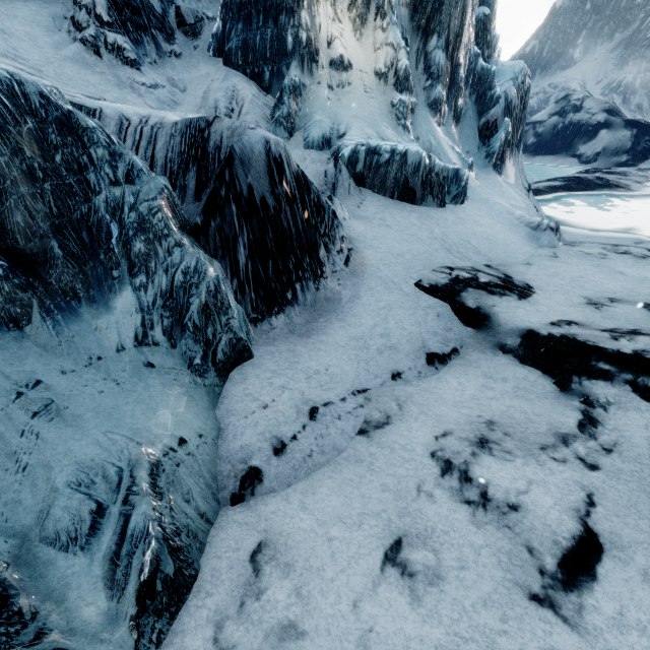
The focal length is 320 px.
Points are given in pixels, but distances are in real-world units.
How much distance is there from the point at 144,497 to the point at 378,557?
2119 millimetres

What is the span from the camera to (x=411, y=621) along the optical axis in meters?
2.58

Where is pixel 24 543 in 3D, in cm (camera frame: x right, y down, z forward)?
(-213, 155, 231)

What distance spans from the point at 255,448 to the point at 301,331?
2.13 metres

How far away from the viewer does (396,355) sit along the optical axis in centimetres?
523

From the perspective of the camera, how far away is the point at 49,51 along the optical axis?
26.5 feet

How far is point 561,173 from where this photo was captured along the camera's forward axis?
52.0 meters

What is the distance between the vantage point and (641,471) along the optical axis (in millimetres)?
3504

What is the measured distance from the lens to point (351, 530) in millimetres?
3180

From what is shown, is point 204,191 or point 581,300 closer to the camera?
point 204,191

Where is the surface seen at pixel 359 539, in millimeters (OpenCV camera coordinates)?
(325, 2053, 3105)

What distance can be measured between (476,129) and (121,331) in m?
15.8

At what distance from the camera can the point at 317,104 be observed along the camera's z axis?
1036cm

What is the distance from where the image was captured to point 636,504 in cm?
325

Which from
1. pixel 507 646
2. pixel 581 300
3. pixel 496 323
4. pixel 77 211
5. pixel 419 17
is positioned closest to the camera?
pixel 507 646

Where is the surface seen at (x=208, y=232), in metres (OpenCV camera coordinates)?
(-1.58, -1.26, 4.40)

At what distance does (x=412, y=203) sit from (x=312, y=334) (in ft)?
20.1

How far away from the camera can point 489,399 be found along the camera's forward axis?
4.56 m

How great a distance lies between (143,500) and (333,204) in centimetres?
677

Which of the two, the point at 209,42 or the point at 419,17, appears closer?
the point at 209,42

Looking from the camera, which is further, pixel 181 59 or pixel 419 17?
pixel 419 17

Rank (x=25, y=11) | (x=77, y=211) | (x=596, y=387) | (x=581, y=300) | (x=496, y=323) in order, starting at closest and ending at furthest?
(x=77, y=211)
(x=596, y=387)
(x=496, y=323)
(x=581, y=300)
(x=25, y=11)

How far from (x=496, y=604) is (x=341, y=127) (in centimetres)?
1118
